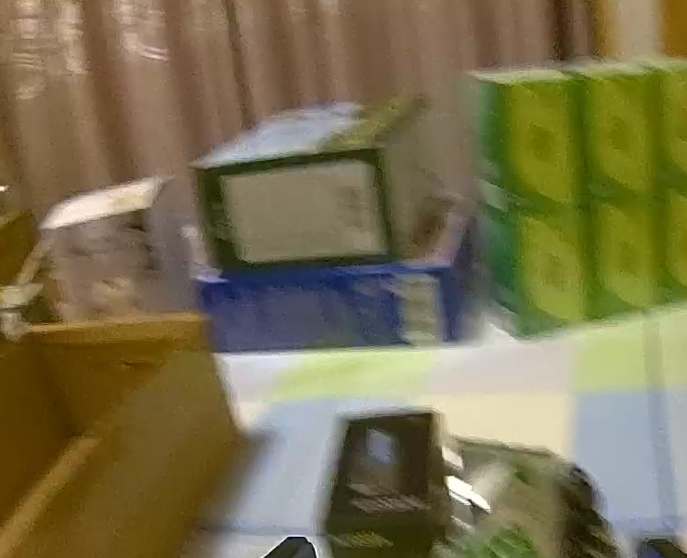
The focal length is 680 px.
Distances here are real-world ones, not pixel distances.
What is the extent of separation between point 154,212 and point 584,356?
49.4cm

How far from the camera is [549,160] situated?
62.7cm

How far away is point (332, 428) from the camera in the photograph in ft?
2.00

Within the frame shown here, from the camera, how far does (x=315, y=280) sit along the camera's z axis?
0.71m

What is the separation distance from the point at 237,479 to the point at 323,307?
0.22 metres

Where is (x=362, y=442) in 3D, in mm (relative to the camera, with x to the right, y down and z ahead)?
(13, 121, 507)

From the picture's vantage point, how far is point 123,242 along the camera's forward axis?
77.4 cm

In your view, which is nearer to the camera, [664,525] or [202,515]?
[664,525]

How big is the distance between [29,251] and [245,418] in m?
1.17

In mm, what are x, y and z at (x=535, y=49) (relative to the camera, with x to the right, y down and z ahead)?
(406, -525, 1459)

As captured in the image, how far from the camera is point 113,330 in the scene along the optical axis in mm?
597

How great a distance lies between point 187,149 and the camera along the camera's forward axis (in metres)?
1.84

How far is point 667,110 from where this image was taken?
2.025 ft

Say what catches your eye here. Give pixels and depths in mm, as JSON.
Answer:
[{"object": "black box", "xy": [385, 496], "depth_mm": 445}, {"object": "checked worktop", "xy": [627, 375], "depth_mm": 593}]

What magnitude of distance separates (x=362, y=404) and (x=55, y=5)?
5.439ft

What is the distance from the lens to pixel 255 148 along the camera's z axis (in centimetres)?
72.7

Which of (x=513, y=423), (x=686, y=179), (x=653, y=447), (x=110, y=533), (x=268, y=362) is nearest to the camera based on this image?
(x=110, y=533)

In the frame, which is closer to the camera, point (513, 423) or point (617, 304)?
point (513, 423)
